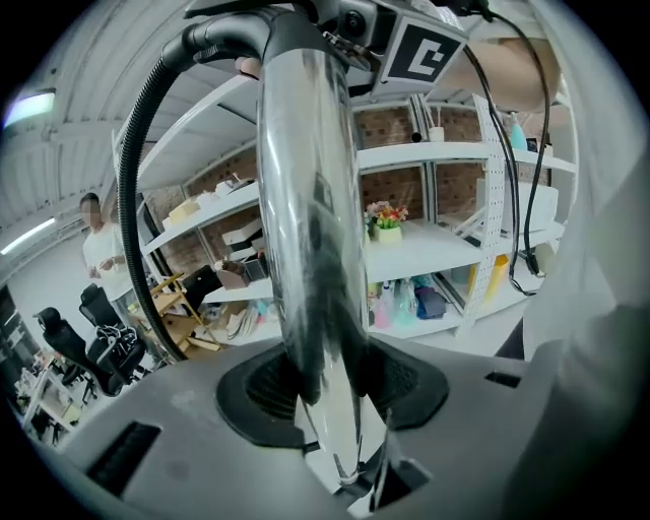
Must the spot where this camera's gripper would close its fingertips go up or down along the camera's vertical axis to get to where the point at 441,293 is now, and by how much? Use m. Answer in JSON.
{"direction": "down", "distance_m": 0.180}

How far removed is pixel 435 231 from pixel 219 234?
5.585 ft

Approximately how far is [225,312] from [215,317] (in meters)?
0.088

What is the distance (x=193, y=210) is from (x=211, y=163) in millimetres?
607

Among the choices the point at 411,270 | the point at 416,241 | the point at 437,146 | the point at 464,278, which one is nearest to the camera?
the point at 437,146

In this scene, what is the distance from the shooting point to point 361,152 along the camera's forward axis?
39.7cm

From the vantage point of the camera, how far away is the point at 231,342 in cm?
93.9

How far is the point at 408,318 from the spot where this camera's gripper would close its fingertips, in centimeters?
87.7

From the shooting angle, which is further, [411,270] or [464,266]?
[464,266]

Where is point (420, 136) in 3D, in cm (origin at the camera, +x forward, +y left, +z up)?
(36.3, -29.0, 37.9)

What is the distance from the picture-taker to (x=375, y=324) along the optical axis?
2.662ft

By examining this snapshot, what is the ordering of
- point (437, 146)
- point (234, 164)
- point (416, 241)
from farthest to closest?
point (234, 164) > point (416, 241) > point (437, 146)

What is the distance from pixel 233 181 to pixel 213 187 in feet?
0.718

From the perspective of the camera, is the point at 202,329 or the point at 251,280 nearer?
the point at 251,280

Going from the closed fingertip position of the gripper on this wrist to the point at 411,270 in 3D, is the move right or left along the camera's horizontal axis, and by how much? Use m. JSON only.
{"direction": "right", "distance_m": 0.321}

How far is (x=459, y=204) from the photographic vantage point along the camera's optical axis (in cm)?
97.2

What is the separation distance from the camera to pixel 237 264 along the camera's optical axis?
0.738 m

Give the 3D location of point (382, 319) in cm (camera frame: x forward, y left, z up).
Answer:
(77.0, -29.1, -33.3)

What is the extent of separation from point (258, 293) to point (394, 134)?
4.195ft

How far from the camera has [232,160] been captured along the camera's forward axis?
97.8cm

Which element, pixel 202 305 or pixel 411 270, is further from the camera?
pixel 202 305

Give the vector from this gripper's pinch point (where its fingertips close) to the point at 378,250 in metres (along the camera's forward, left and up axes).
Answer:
(0.623, -0.237, 0.089)

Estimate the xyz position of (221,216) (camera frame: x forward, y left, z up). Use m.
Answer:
(1.165, 0.927, 0.357)

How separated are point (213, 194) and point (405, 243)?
38.96 inches

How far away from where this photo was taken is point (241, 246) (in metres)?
0.985

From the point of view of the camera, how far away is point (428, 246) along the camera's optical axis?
0.659 m

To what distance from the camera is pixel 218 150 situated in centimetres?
79.0
